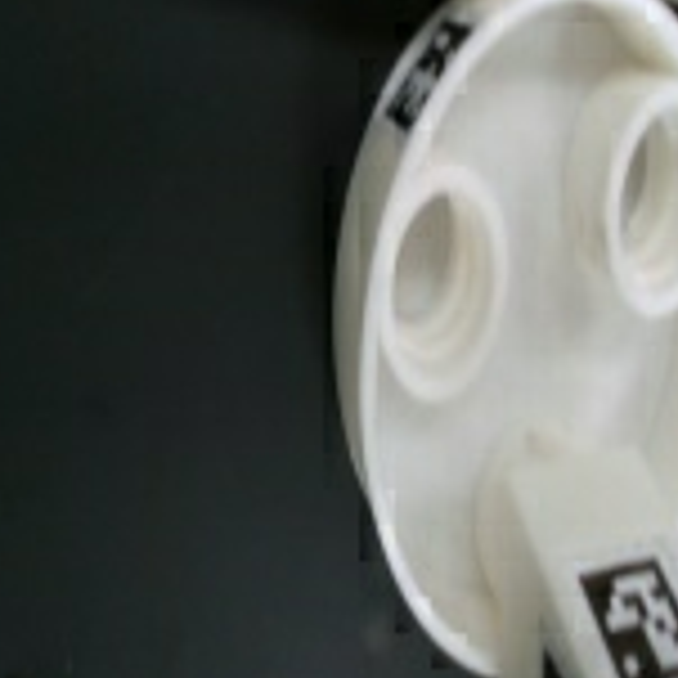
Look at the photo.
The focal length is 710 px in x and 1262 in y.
How far is the spot at (563,38) from where the picture was taken, in centimeters?
Answer:
18.3
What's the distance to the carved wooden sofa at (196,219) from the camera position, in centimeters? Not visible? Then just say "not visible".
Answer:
not visible
Point to the seat, then give the depth in centimeters. Not visible? Then just say "not visible".
Answer:
(550,307), 20.0 cm
